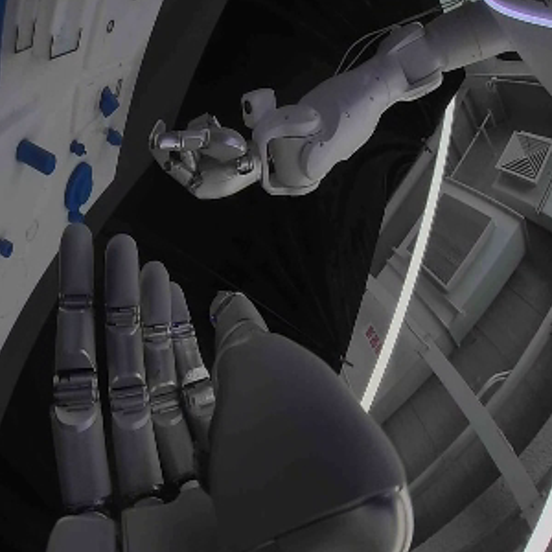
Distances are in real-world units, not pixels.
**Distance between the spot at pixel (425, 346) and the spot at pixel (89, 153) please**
2.39 meters

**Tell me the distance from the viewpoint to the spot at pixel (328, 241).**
1.22 meters

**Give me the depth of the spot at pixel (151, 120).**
0.51 meters

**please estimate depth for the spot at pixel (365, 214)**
1.28 meters

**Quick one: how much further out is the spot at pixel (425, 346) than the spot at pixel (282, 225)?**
0.85 meters

